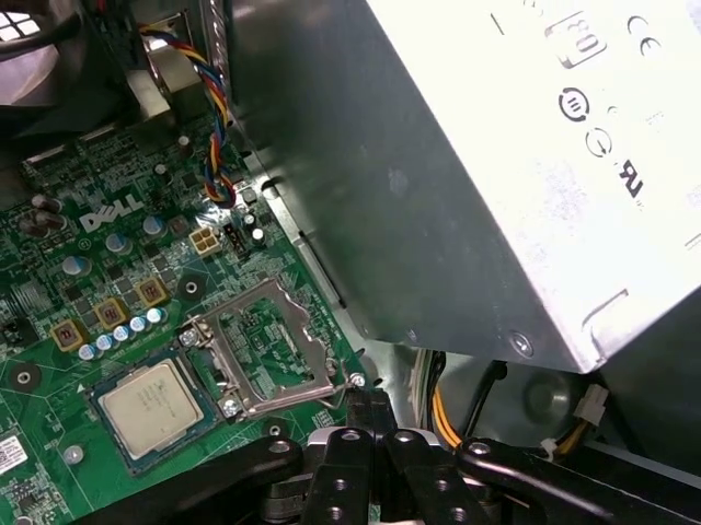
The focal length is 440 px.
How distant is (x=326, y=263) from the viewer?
0.211m

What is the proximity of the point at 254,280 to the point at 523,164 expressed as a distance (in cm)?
14.9

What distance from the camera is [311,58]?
10.2 cm

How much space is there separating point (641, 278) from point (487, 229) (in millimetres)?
29

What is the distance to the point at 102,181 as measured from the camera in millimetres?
193

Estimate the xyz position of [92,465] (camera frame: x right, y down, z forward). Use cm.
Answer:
(-10.7, 8.1, 17.9)

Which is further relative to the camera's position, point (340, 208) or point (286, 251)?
point (286, 251)

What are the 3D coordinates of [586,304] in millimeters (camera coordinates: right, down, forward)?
(41, 6, 74)

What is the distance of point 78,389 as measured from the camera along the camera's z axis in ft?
0.594

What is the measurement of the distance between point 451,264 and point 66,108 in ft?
0.422

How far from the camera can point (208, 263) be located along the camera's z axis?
7.82 inches

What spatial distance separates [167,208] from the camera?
0.197 meters

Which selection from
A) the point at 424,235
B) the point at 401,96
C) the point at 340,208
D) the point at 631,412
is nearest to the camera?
the point at 401,96

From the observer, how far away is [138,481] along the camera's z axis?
0.598 ft

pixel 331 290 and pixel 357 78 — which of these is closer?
pixel 357 78

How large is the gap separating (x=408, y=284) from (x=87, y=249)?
5.78 inches

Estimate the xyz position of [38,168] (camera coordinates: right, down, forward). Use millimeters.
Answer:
(-135, -44, 187)

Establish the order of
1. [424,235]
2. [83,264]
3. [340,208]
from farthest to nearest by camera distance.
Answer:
[83,264], [340,208], [424,235]

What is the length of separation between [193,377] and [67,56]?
12.7 cm

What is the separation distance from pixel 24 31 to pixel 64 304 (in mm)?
104

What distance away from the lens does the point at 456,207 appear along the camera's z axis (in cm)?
8.1

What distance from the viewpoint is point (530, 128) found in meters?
0.076

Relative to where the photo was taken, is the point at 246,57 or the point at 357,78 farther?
the point at 246,57
